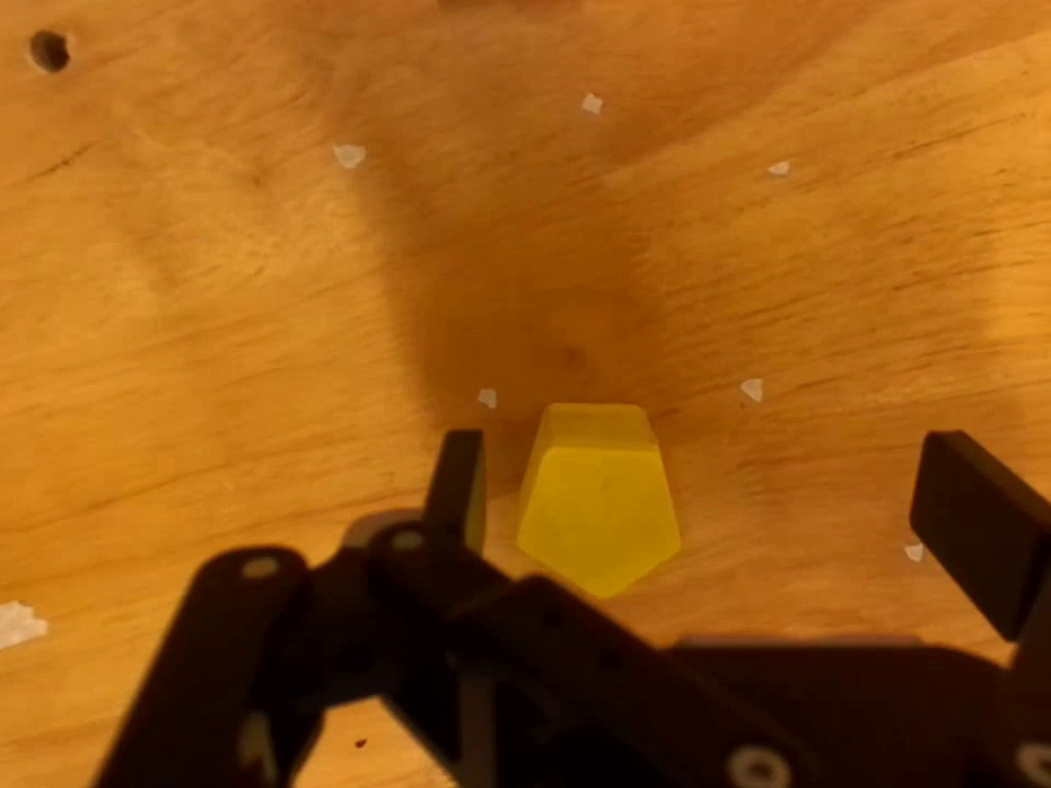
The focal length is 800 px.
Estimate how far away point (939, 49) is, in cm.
20.3
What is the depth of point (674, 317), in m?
0.220
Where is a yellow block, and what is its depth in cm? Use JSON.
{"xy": [597, 529], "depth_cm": 19.5}
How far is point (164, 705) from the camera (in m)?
0.083
